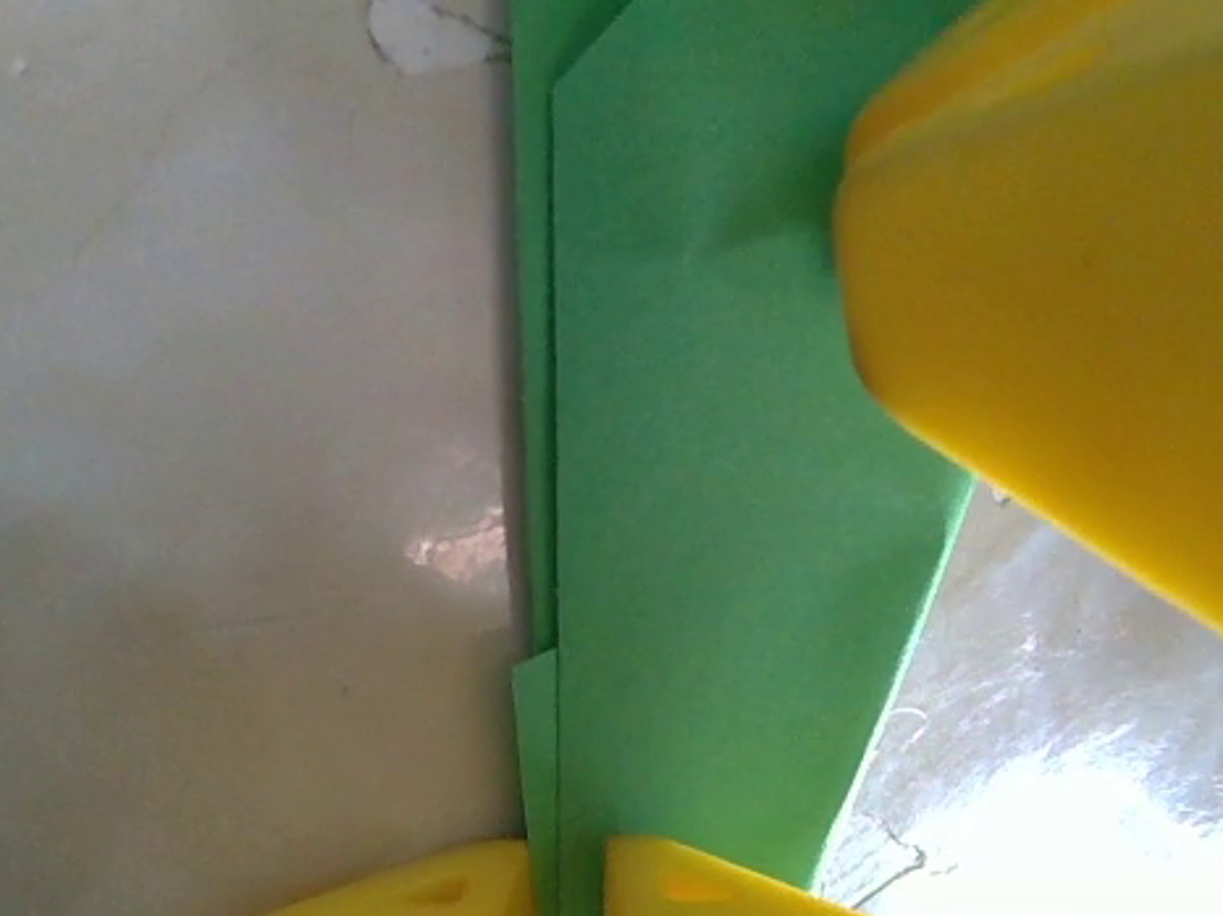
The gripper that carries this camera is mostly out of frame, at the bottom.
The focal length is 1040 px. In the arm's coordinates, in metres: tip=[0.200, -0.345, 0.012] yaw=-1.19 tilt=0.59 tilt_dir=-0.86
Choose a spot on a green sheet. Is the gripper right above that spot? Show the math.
Green sheet: at (741, 549)
Where the gripper would land: (561, 884)
Error right in the image ≈ 0.016 m
Error up in the image ≈ 0.031 m
Image right, in the arm's axes = (cos(yaw), sin(yaw)) = (cos(-1.19), sin(-1.19)) = (0.372, -0.928)
Image up, in the arm's axes = (-sin(yaw), cos(yaw)) = (0.928, 0.372)
Move = error right × image right + error up × image up = 0.016 × (0.372, -0.928) + 0.031 × (0.928, 0.372) = (0.035, -0.003) m
Goal = tip + move = (0.200, -0.345) + (0.035, -0.003) = (0.235, -0.348) m
Length of the move = √(0.035² + (-0.003)²) = 0.035 m
Lined up (within 0.02 m)? 0.035 ≥ 0.02, so no
